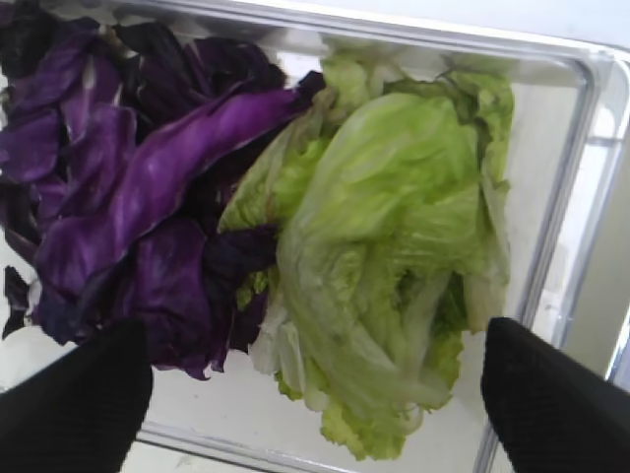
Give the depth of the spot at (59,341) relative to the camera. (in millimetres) 167 mm
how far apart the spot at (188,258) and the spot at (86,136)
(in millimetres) 51 mm
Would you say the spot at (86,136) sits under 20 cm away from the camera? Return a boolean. true
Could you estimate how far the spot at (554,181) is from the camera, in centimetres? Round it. 17 cm
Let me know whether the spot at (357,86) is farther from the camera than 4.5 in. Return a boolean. true
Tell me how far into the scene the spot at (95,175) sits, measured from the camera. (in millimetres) 159 mm
